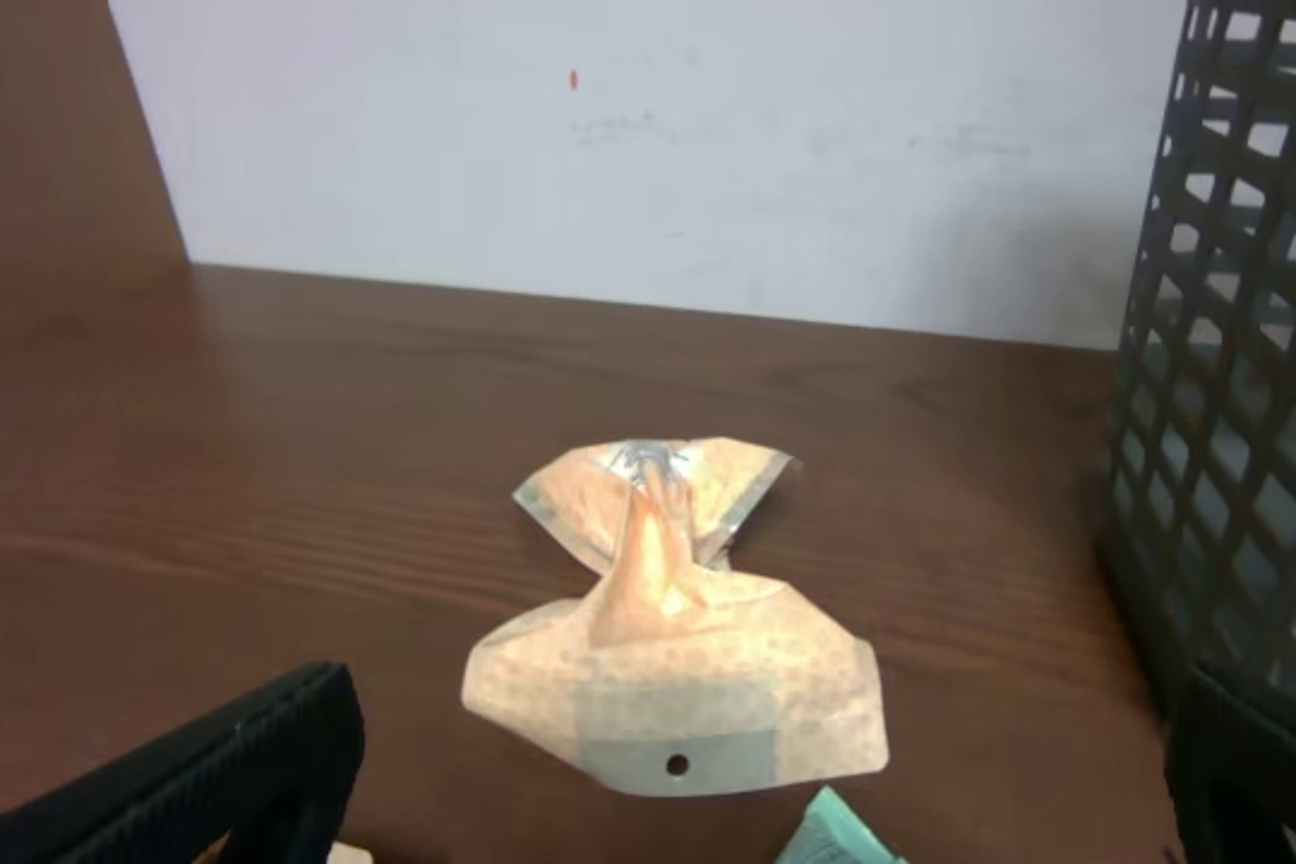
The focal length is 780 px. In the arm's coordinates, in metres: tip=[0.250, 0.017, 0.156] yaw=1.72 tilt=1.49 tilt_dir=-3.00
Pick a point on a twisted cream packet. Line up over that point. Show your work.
Twisted cream packet: at (687, 682)
Where the gripper would land: below the picture
Offset right in the picture ≈ -0.006 m
Offset up in the picture ≈ 0.116 m
Picture right, in the arm's axes = (cos(yaw), sin(yaw)) = (cos(1.72), sin(1.72)) = (-0.149, 0.989)
Picture up, in the arm's axes = (-sin(yaw), cos(yaw)) = (-0.989, -0.149)
Move = offset right × picture right + offset up × picture up = -0.006 × (-0.149, 0.989) + 0.116 × (-0.989, -0.149) = (-0.114, -0.023) m
Target = tip + move = (0.250, 0.017) + (-0.114, -0.023) = (0.136, -0.006) m
Length of the move = √((-0.114)² + (-0.023)²) = 0.116 m
Lined up before the move (within 0.02 m)? 0.116 ≥ 0.02, so no
